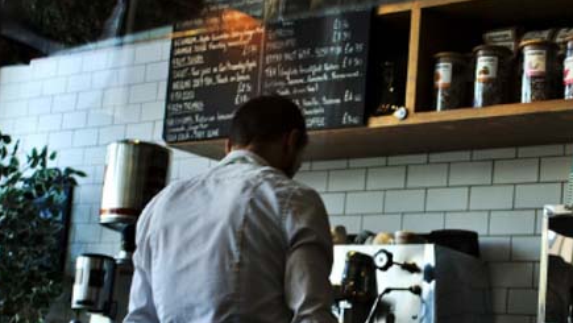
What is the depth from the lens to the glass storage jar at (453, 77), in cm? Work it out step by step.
Edge pixels: (451, 52), (451, 109)
Physical size across the view ≈ 25.0 cm
Size in the image = 109 − 52 = 57 px
Focal length ≈ 1050 px
Distance = focal length × physical size ÷ size in the image = 1050 × 25.0 ÷ 57 = 460.5 cm
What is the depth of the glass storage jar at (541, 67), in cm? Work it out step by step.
Edge pixels: (539, 39), (538, 101)
Physical size across the view ≈ 25.4 cm
Size in the image = √((539 − 538)² + (101 − 39)²) = 62 px
Distance = focal length × physical size ÷ size in the image = 1050 × 25.4 ÷ 62 = 430.2 cm
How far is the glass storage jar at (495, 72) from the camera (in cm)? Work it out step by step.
Edge pixels: (494, 45), (491, 105)
Physical size across the view ≈ 25.7 cm
Size in the image = √((494 − 491)² + (105 − 45)²) = 60 px
Distance = focal length × physical size ÷ size in the image = 1050 × 25.7 ÷ 60 = 449.8 cm
